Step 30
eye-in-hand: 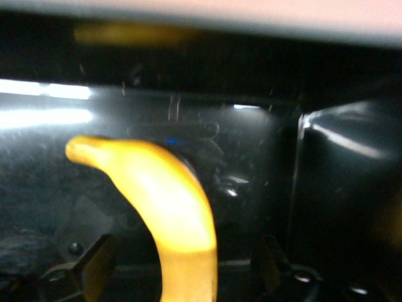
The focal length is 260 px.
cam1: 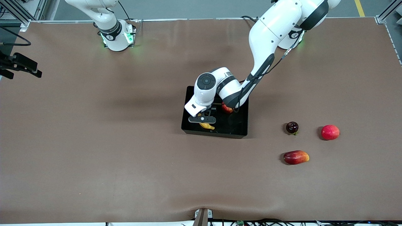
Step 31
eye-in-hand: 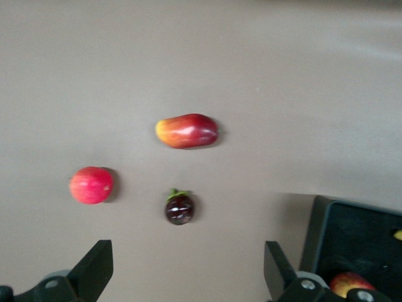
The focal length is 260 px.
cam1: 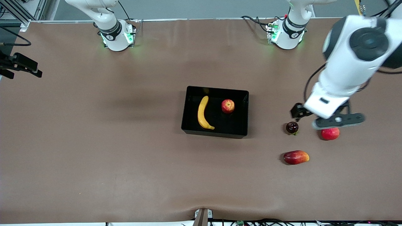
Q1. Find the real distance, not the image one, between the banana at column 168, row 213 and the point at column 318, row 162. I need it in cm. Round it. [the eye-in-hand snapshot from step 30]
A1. 10 cm.

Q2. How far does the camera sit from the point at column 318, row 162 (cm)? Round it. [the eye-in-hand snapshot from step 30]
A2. 16 cm.

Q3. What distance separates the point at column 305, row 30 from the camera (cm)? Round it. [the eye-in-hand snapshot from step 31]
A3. 49 cm.

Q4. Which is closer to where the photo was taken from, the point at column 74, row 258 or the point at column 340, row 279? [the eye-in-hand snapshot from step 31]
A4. The point at column 340, row 279.

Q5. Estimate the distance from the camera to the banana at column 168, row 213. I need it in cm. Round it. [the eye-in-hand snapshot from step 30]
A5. 13 cm.

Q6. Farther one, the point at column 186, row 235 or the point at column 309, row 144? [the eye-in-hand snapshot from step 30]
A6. The point at column 309, row 144.

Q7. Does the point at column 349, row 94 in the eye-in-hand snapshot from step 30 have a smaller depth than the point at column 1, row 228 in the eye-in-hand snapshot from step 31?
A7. Yes.

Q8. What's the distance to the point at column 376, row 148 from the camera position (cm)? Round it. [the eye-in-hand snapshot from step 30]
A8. 12 cm.

